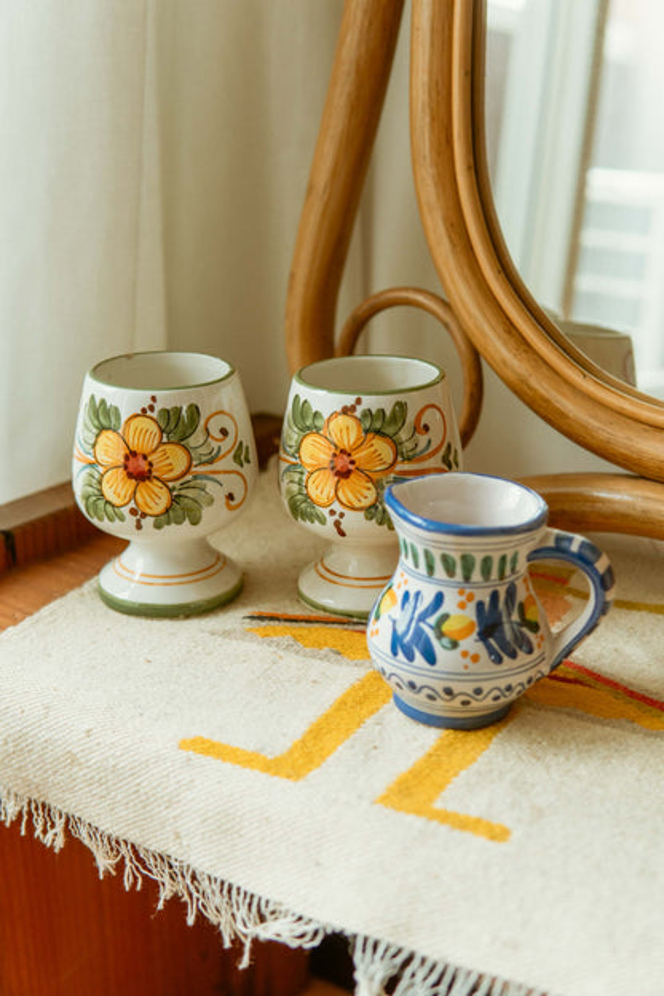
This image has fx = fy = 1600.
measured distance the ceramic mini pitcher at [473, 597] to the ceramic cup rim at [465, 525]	2.9 centimeters
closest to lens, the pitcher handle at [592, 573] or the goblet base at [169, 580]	the pitcher handle
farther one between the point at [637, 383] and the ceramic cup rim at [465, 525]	the point at [637, 383]
